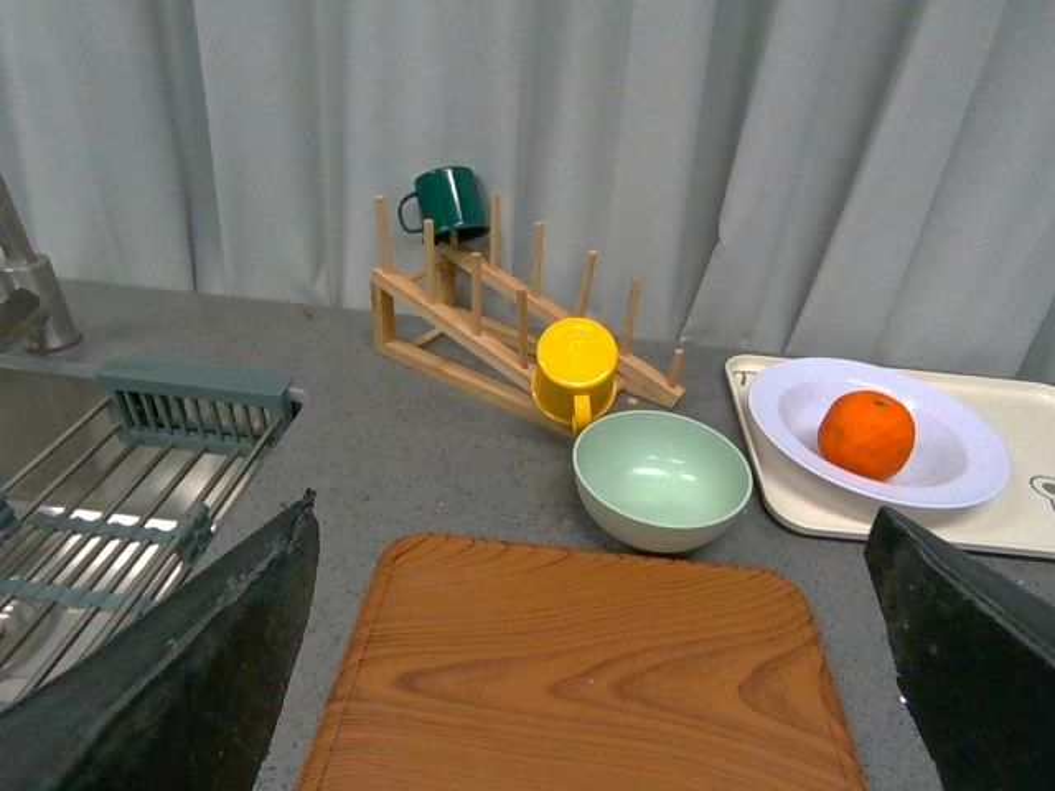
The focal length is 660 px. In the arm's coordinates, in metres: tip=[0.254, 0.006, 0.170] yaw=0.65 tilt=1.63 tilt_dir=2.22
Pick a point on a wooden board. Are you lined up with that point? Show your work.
Wooden board: at (579, 676)
Going straight down, the gripper lands: below the image
Offset right in the image ~ 0.032 m
Offset up in the image ~ 0.203 m
Image right, in the arm's axes = (cos(yaw), sin(yaw)) = (cos(0.65), sin(0.65)) = (0.796, 0.605)
Image up, in the arm's axes = (-sin(yaw), cos(yaw)) = (-0.605, 0.796)
Move = offset right * image right + offset up * image up = 0.032 * (0.796, 0.605) + 0.203 * (-0.605, 0.796) = (-0.097, 0.181) m
New position = tip + move = (0.254, 0.006) + (-0.097, 0.181) = (0.157, 0.187) m
Length of the move = sqrt((-0.097)**2 + 0.181**2) = 0.205 m
Lined up (within 0.02 m)? 0.205 >= 0.02, so no
